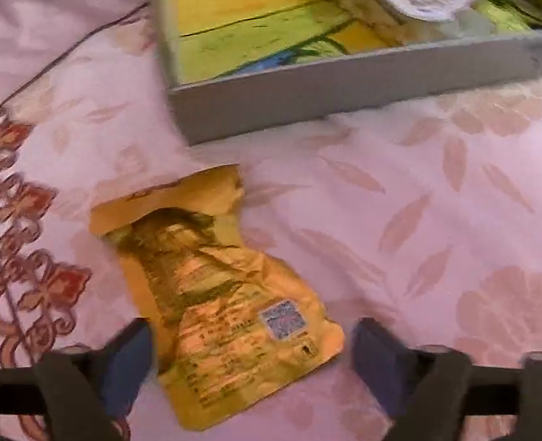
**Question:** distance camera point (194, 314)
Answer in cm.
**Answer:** roughly 16.7 centimetres

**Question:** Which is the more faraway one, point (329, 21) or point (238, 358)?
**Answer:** point (329, 21)

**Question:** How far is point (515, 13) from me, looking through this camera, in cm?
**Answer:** roughly 25.8 centimetres

